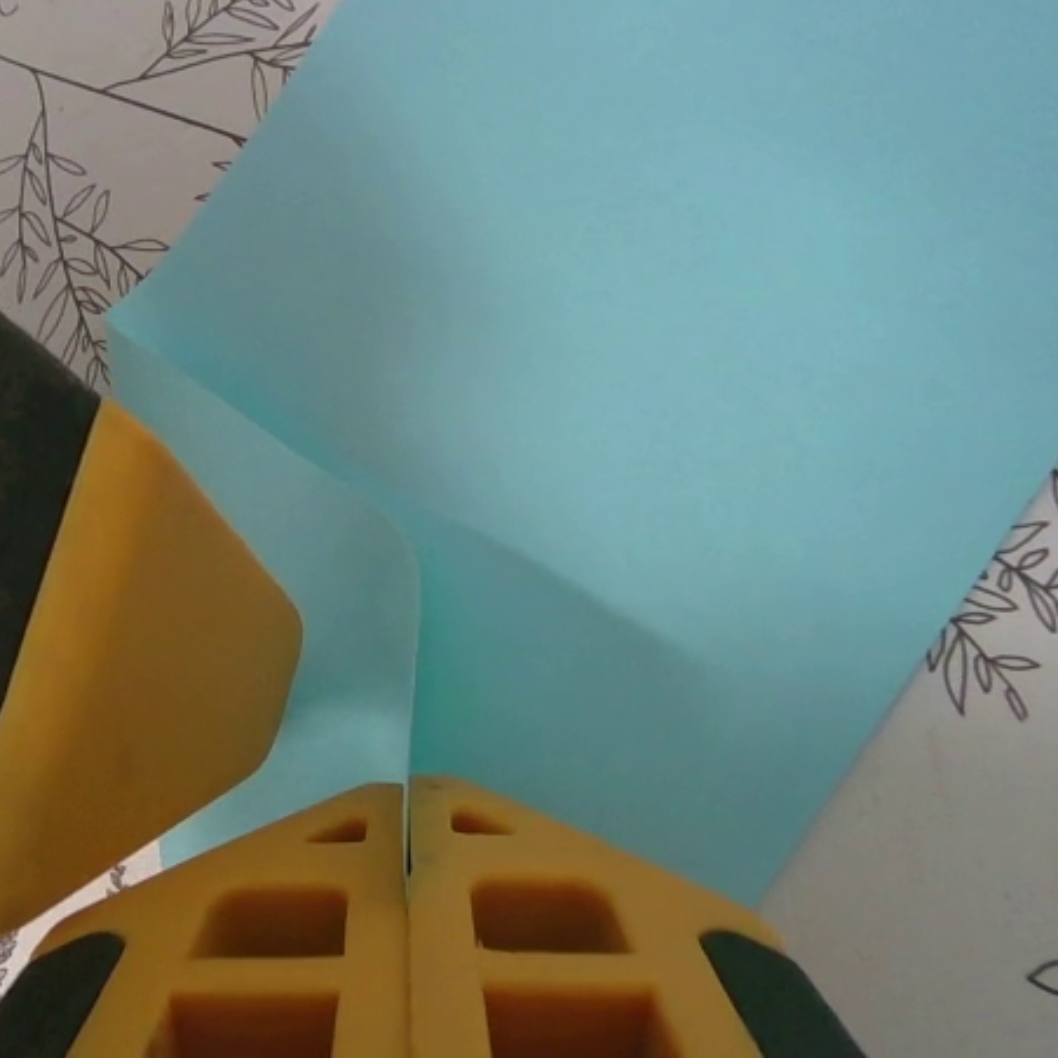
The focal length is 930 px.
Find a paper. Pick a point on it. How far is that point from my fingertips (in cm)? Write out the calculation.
Where the fingertips would meet: at (409, 830), depth ≈ 9.4 cm
Paper: at (711, 282), depth ≈ 9.8 cm
Ahead = object depth - fingertip depth = 9.8 - 9.4 = 0.4 cm
Right of the fingertips ≈ 3.2 cm
Down from the fingertips ≈ -5.7 cm
Straight-line distance = √(ahead² + right² + down²) = √(0.4² + 3.2² + (-5.7)²) = 6.5 cm
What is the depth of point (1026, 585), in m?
0.084
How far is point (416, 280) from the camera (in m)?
0.109
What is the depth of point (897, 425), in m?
0.090
